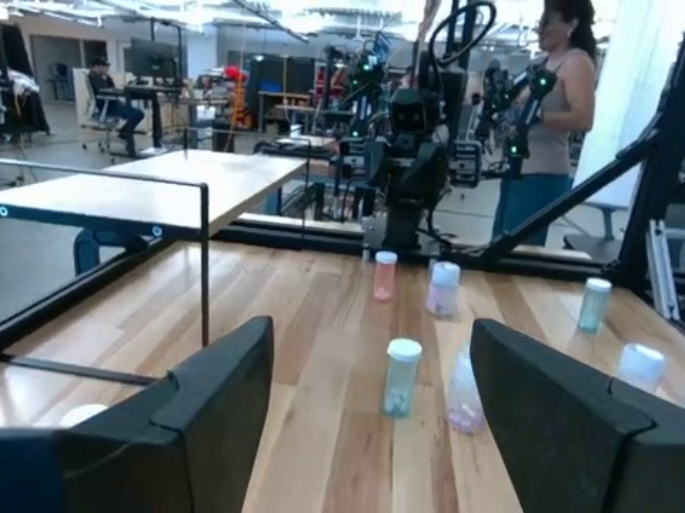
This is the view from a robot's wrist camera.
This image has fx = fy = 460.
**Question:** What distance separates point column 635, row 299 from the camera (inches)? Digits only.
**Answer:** 26.5

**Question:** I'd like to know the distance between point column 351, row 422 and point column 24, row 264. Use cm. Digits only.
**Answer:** 269.4

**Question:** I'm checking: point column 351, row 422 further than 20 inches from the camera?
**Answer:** no

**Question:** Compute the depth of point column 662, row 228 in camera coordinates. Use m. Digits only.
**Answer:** 0.671

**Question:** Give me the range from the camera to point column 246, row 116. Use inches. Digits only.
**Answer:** 134.2

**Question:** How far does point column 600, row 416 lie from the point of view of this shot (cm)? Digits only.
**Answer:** 6.4

